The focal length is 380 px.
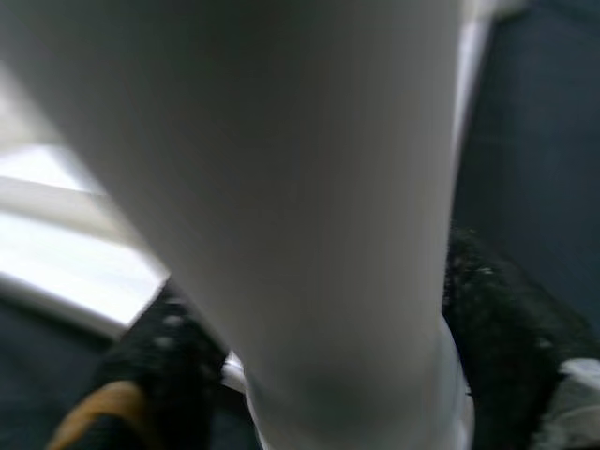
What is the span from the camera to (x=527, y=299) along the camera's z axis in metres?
0.06

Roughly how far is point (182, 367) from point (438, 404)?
48 millimetres

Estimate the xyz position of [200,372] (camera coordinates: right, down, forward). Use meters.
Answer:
(-0.017, 0.026, 0.065)

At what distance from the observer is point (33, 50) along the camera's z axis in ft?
0.15

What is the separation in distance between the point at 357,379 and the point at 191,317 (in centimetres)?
3.1

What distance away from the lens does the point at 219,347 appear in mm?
69

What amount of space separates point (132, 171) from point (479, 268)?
6.1 cm

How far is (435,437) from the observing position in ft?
0.24

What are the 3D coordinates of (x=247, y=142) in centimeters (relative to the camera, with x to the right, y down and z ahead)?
(-0.7, -1.0, 5.0)

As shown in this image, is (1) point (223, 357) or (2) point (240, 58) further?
(1) point (223, 357)

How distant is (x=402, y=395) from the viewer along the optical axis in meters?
0.07

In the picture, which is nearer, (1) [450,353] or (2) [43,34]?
(2) [43,34]

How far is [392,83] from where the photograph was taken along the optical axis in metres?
0.05

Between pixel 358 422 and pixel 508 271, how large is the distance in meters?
0.04

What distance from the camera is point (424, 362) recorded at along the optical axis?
0.07 m

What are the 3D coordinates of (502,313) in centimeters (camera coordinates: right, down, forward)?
(3.4, 1.5, 6.3)

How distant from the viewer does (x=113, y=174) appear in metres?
0.06

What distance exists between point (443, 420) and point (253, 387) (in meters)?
0.04

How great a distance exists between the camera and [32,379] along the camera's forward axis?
191 millimetres

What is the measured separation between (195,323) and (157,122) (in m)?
0.04
